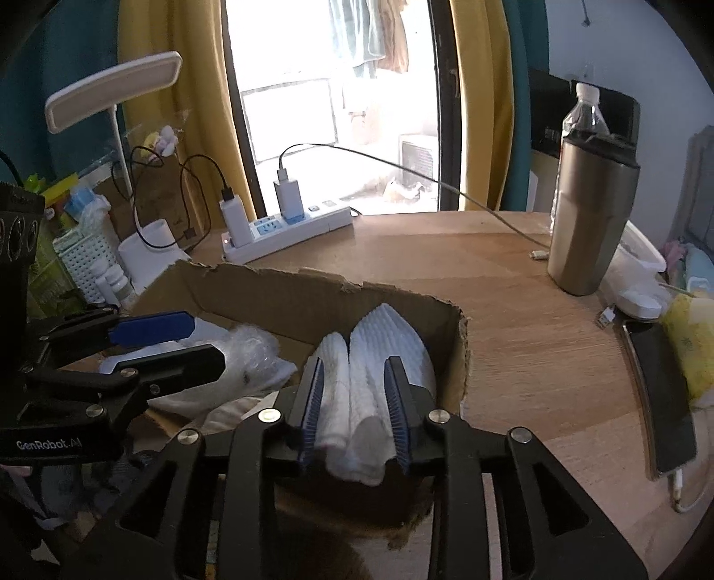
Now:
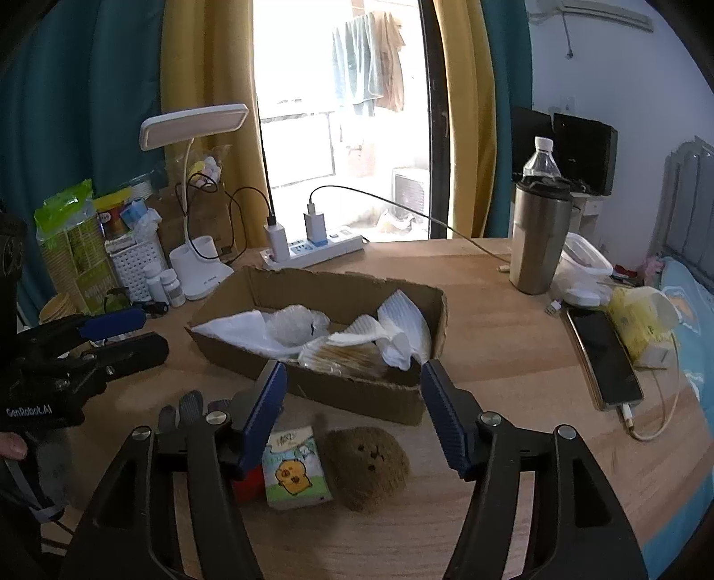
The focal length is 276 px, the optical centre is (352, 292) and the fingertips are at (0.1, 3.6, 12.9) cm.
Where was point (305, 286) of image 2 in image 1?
[250, 289]
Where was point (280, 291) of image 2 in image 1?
[223, 292]
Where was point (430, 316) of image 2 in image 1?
[437, 346]
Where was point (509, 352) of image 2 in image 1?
[552, 394]
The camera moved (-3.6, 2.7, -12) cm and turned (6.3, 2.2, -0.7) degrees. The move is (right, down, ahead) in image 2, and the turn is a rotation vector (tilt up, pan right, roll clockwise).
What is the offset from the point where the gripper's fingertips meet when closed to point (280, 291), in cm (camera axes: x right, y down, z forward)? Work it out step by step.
Match in image 1: (223, 292)
Lens distortion: too large to triangulate
Depth ≈ 34.8 cm
Right of the camera ≈ -9.4 cm
Down from the camera ≈ -0.1 cm
From the fingertips = (right, down, depth) - fingertips = (-9.4, -0.1, 34.8) - (0.1, 3.6, 12.9) = (-9.5, -3.7, 21.9) cm
Would the fingertips close on that exact spot? no
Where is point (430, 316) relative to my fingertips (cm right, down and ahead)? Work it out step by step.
Match in image 1: (437, 346)
Lens distortion: small
Without the rotation = (437, 346) rotated by (-6.3, -2.2, 0.7) degrees = (427, 379)
Disparity in y = 379 - 316 = 63 px
Pixels from centre = 379 - 292 = 87 px
Depth = (focal length × move down - pixels from centre × move ahead) / disparity = (276 × 2.7 - 87 × (-12)) / 63 = (745.2 - (-1044)) / 63 = 1789.2 / 63 = 28.4 cm
Right of the camera ≈ 8.2 cm
Down from the camera ≈ 2.6 cm
From the fingertips = (right, down, depth) - fingertips = (8.2, 2.6, 28.4) - (0.1, 3.6, 12.9) = (8.1, -1.0, 15.5) cm
Would the fingertips close on that exact spot? no
